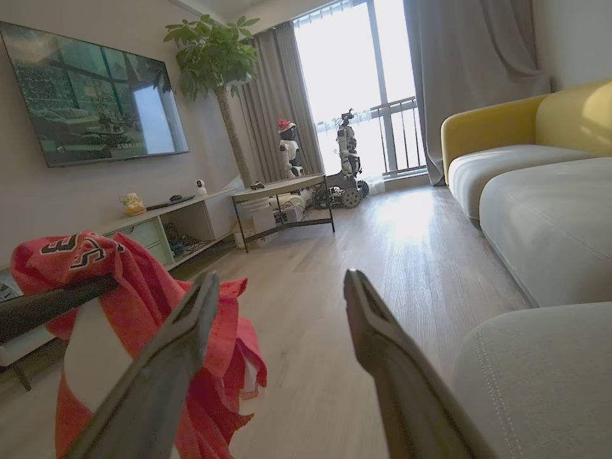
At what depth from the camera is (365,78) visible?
11.734ft

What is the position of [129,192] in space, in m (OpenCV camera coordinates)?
(-1.228, -0.255, 2.097)

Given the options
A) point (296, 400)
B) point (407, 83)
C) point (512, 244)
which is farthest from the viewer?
point (407, 83)

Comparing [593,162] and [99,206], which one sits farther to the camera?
[99,206]

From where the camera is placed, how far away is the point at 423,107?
329.3 cm

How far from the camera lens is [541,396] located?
335 millimetres

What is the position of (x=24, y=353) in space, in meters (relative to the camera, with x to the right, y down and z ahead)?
(-1.163, 0.515, 1.191)

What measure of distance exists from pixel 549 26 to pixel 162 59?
3.177 metres

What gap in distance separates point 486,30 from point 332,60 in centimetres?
148.6

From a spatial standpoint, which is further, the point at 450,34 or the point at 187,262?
the point at 450,34

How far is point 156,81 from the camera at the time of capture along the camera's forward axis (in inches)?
96.48

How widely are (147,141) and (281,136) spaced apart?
1.535m

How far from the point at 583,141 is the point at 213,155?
8.819ft

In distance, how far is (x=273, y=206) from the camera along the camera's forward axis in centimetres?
279.1

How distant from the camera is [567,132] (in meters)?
1.838

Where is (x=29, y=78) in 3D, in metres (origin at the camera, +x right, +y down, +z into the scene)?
(-1.521, -0.834, 1.579)

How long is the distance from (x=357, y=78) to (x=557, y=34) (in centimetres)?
174.5

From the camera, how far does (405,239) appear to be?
1.946 meters

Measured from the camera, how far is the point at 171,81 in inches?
106.08

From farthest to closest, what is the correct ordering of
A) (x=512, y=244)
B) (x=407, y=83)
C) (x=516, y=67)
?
(x=407, y=83) → (x=516, y=67) → (x=512, y=244)

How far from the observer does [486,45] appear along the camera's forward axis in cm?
296.9

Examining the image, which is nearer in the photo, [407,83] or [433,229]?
[433,229]

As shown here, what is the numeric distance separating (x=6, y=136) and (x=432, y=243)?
2.331 m
